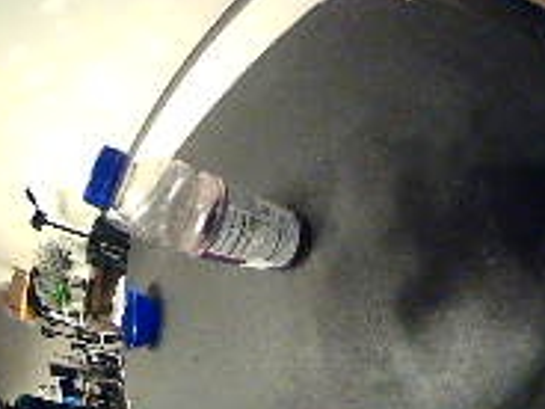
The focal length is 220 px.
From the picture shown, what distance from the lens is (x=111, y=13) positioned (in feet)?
1.285

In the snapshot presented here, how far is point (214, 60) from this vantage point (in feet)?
1.900

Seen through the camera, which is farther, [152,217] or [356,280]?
[356,280]

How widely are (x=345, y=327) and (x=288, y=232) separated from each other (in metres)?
0.099

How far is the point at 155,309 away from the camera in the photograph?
1.555ft

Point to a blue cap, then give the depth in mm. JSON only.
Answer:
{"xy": [108, 176], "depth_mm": 114}

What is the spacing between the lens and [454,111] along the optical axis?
6.25 inches

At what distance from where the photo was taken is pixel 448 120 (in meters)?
0.163

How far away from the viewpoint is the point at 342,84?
0.920ft

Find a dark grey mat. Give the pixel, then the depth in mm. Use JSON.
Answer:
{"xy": [439, 244], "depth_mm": 147}

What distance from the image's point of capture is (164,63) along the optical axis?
1.826 ft

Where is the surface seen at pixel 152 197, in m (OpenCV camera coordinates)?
(-0.073, -0.003, 0.129)

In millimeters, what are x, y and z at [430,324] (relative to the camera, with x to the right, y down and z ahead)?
(115, 94, 136)

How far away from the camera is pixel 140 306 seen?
44.5 centimetres

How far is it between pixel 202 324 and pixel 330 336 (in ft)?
0.738

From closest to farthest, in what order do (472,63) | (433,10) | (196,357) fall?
(472,63) < (433,10) < (196,357)

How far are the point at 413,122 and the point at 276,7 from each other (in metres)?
0.537

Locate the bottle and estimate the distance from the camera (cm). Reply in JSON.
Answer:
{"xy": [202, 214], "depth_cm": 14.8}

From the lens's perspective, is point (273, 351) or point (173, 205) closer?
point (173, 205)

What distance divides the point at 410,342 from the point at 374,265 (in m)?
0.071
